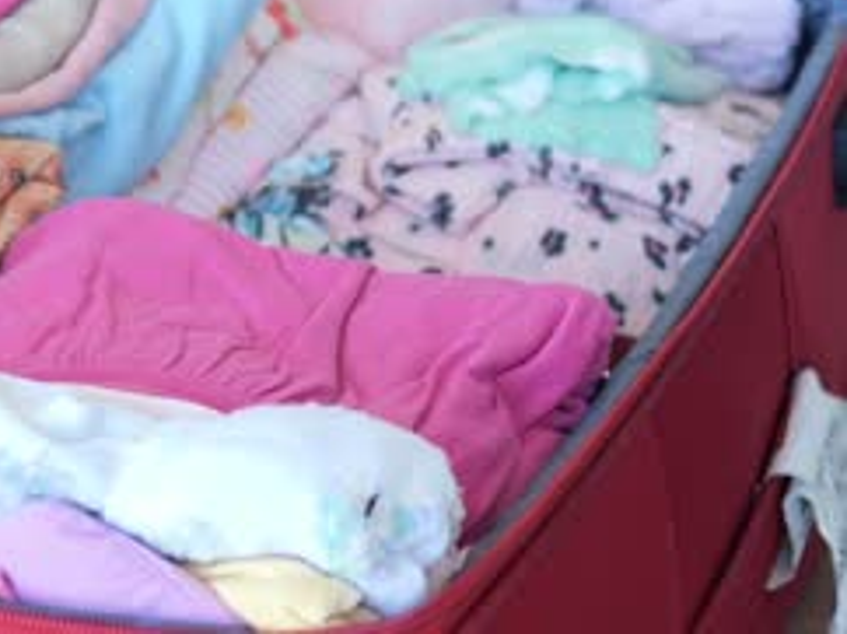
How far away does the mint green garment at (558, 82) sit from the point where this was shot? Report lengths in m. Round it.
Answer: 1.6 m.
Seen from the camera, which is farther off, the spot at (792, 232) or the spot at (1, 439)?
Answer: The spot at (792, 232).
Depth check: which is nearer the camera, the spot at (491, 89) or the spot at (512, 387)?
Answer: The spot at (512, 387).
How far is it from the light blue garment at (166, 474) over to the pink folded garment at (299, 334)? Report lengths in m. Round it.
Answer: 0.2 m.
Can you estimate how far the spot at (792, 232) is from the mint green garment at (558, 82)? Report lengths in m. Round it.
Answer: 0.2 m.
